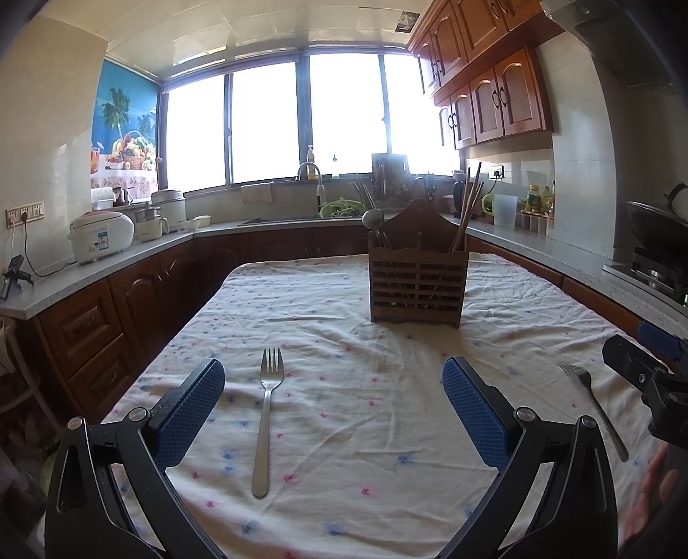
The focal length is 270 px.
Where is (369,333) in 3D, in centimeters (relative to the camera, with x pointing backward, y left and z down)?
(-36.8, -5.4, 7.3)

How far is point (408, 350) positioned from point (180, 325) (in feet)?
4.229

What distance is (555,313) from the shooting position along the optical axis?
0.353 meters

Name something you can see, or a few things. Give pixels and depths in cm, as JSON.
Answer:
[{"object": "tablecloth", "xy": [366, 387], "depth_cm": 26.1}, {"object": "wooden caddy", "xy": [417, 280], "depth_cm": 36.5}]

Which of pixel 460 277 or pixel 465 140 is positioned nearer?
pixel 460 277

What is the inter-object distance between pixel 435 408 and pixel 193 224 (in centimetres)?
168.6

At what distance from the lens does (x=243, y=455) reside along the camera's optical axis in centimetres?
17.9

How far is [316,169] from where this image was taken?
1.682 m

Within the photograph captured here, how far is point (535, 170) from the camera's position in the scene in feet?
3.463

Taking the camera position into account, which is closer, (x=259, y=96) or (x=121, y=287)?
(x=121, y=287)

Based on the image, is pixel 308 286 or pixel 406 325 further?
pixel 308 286

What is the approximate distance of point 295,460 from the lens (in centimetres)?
17.7

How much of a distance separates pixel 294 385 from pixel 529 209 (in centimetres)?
143.3

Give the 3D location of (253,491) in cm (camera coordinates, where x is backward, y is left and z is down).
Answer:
(-14.5, 5.7, 15.5)

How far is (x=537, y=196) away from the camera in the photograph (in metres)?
1.025

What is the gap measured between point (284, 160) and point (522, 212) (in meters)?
1.733

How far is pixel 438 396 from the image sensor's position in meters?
0.237

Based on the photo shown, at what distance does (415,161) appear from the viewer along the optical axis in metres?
1.908
